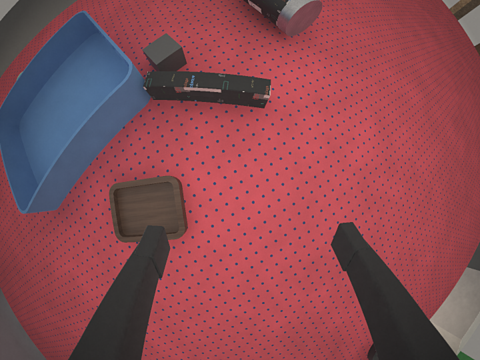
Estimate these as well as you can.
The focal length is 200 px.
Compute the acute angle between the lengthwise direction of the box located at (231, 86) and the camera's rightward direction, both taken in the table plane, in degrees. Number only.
6
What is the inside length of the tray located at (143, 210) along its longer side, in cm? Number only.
7
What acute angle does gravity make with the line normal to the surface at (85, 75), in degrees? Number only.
0
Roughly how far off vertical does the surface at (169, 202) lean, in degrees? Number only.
90
